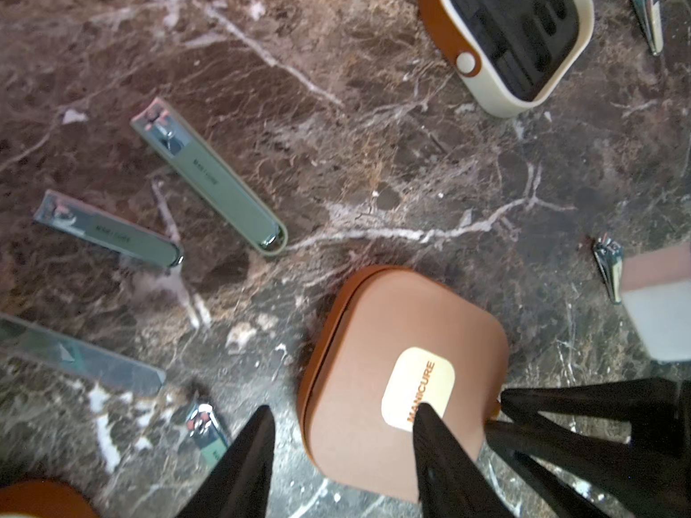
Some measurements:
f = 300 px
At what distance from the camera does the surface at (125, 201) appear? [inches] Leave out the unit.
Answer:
5.5
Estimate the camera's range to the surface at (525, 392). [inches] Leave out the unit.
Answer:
7.2
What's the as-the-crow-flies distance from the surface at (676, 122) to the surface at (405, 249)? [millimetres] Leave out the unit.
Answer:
296
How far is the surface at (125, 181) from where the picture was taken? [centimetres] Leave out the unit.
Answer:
14.0
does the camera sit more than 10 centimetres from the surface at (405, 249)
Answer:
yes
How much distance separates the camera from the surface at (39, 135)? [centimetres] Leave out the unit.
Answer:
12.9
